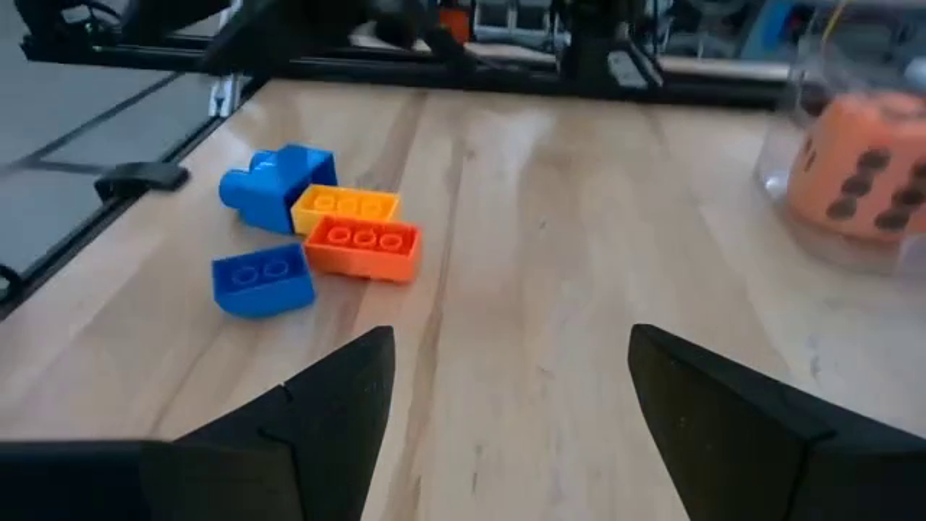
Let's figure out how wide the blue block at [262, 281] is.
1.9 inches.
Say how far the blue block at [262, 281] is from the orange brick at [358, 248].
2.2 inches.
